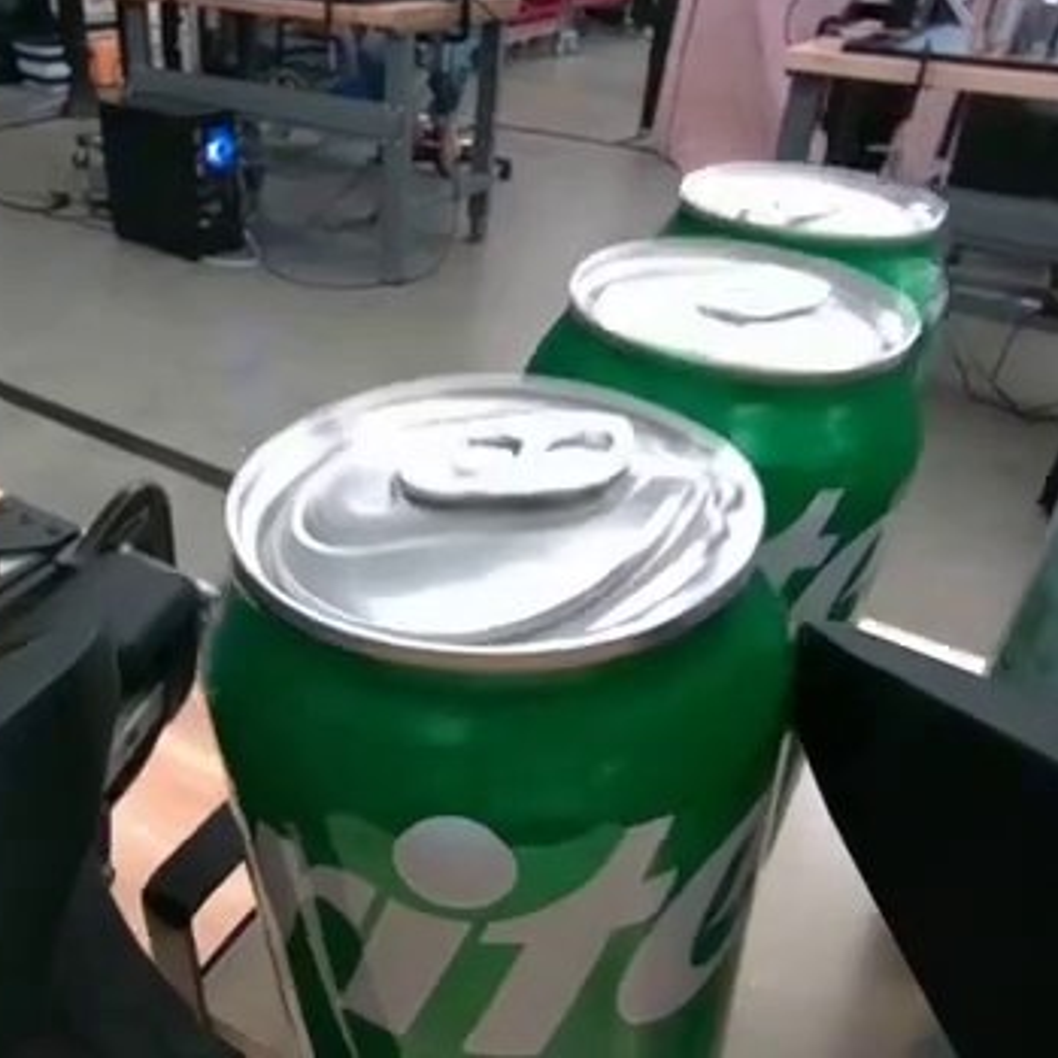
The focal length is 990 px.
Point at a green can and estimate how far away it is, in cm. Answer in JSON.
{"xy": [495, 674], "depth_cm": 8.8}
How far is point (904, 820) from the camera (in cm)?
8.8
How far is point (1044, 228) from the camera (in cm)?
219.2
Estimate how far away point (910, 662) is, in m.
0.092
